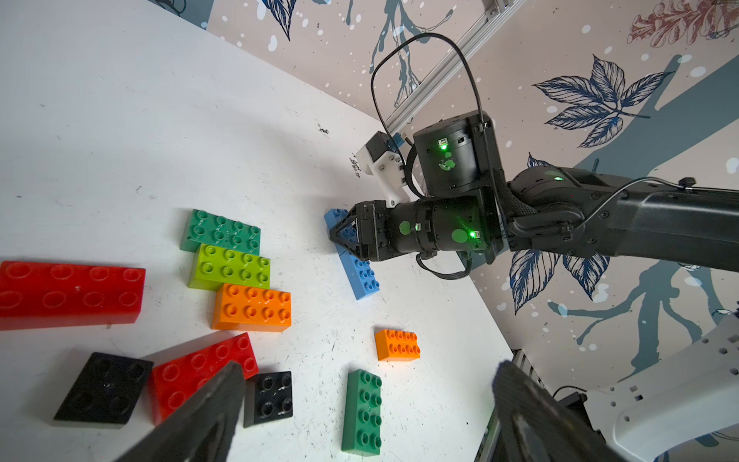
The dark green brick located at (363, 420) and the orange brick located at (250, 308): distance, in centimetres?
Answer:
14.4 centimetres.
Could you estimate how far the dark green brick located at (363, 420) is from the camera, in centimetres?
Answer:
24.3 centimetres.
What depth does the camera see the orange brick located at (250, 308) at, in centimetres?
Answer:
22.4 centimetres.
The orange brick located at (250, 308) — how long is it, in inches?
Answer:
2.6 inches.
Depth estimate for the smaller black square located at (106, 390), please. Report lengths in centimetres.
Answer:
14.6 centimetres.
